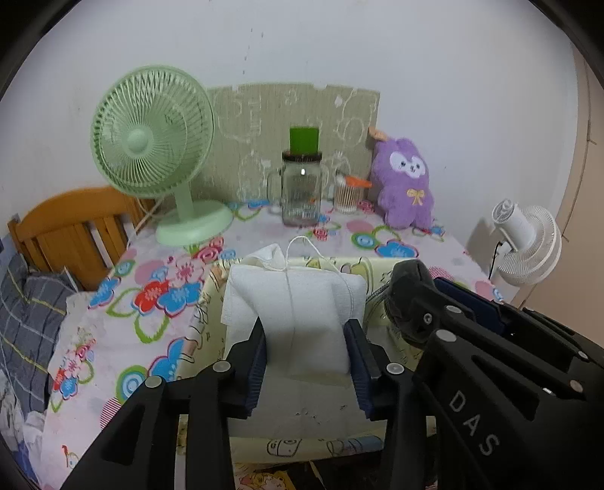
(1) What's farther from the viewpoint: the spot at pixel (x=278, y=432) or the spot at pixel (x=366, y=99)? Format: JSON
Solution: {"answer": "spot at pixel (x=366, y=99)"}
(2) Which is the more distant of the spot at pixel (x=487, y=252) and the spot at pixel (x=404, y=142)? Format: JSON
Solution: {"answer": "spot at pixel (x=487, y=252)"}
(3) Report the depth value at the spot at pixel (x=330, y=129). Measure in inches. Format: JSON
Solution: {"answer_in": 18.2}
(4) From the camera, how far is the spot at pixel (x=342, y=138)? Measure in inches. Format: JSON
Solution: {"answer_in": 18.8}
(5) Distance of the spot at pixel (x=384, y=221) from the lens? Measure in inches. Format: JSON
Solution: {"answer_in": 18.6}
